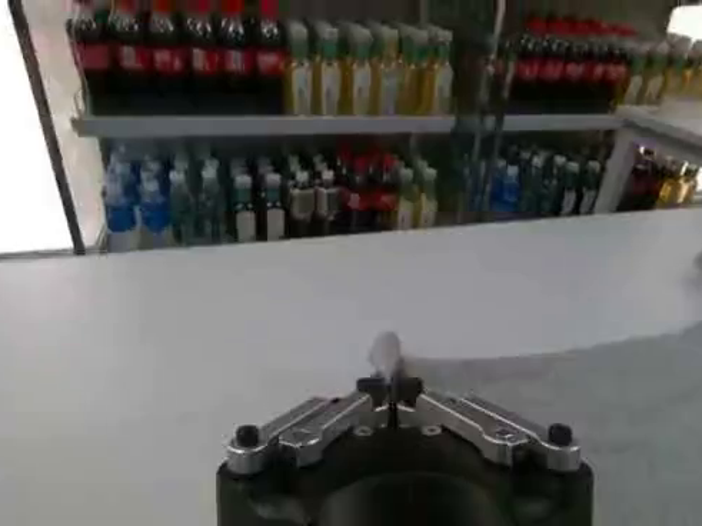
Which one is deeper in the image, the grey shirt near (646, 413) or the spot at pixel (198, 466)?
the grey shirt near (646, 413)
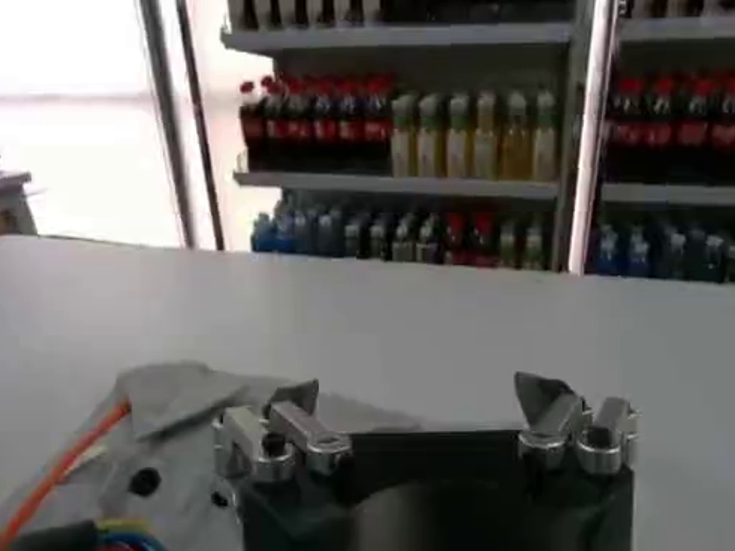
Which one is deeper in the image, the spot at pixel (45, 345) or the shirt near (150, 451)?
the spot at pixel (45, 345)
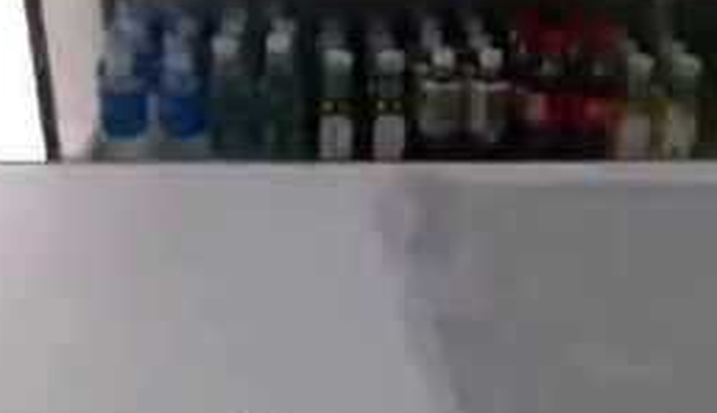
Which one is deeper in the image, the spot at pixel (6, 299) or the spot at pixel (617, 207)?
the spot at pixel (617, 207)
